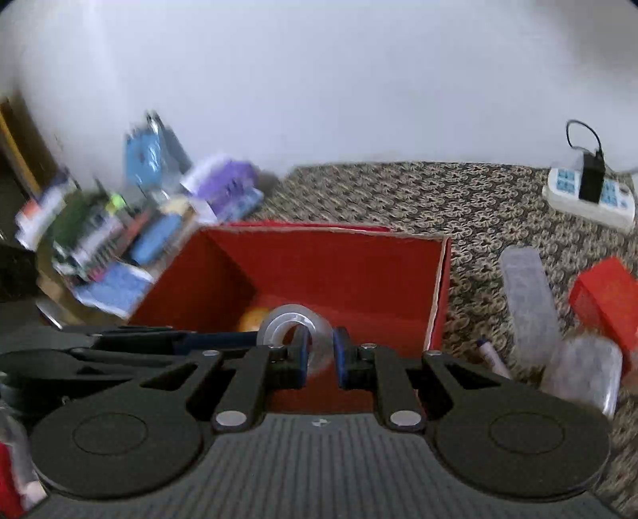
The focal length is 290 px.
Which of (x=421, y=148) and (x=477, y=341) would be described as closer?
(x=477, y=341)

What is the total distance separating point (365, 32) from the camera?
0.42 m

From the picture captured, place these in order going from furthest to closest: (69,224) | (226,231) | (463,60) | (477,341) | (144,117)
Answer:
(144,117) > (69,224) > (463,60) > (226,231) > (477,341)

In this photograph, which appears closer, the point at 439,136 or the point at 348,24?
the point at 348,24

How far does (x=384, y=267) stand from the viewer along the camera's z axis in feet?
0.91

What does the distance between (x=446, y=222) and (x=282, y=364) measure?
15.47 inches

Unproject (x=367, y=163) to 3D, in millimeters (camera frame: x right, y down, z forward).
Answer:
(101, -207, 615)

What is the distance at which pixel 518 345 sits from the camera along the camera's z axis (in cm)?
25.2

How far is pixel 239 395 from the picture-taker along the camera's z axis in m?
0.07

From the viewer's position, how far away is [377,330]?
1.075 ft

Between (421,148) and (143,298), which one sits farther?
(421,148)

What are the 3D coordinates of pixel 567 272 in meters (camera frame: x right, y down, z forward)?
(0.319, 0.017, 0.287)

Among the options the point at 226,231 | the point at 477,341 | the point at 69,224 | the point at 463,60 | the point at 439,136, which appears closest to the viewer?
the point at 477,341

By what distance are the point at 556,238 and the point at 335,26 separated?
51.4 cm

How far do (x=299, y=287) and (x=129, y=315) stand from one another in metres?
0.21

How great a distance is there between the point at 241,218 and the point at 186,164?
37.2 cm

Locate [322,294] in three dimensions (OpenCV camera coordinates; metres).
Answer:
(0.002, 0.042, 0.355)

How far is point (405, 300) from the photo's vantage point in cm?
30.1

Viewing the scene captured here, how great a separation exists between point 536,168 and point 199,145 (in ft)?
2.82

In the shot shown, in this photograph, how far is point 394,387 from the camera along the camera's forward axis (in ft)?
0.23

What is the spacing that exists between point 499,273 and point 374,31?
448mm

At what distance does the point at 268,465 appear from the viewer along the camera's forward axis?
0.04 meters

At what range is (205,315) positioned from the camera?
1.216 ft
